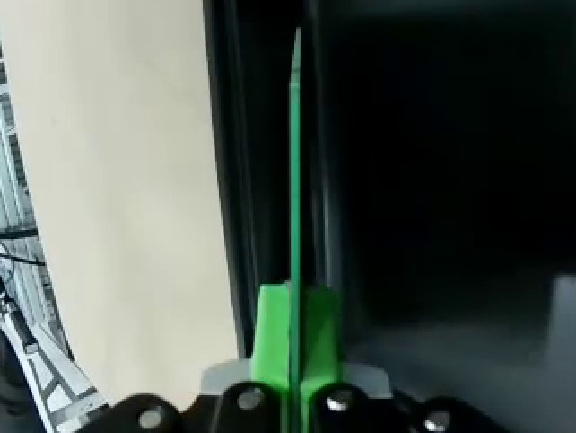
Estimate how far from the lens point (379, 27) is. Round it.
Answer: about 0.17 m
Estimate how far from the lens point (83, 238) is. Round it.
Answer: about 0.44 m
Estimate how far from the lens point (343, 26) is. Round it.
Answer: about 0.18 m
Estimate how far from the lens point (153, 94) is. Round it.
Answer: about 0.29 m
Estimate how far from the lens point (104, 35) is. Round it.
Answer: about 0.31 m
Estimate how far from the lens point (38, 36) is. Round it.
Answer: about 0.40 m
